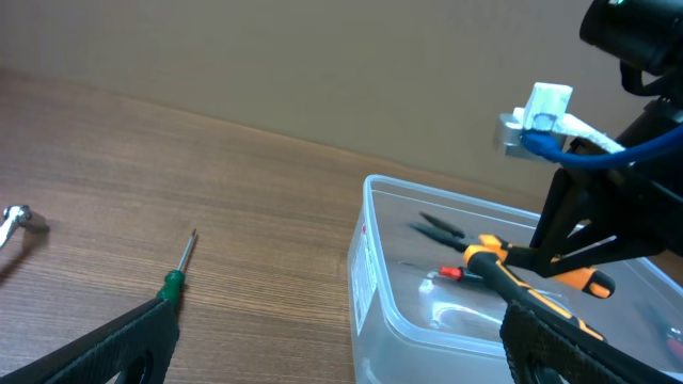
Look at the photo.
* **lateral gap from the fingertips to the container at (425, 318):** Right 0.08 metres.
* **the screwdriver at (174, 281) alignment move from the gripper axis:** Left 0.13 metres, then down 0.11 metres.
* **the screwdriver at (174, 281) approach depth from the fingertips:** 0.15 metres.
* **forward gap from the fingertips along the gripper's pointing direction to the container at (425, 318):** 0.18 metres.
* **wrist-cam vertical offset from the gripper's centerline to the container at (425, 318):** Down 0.18 metres.
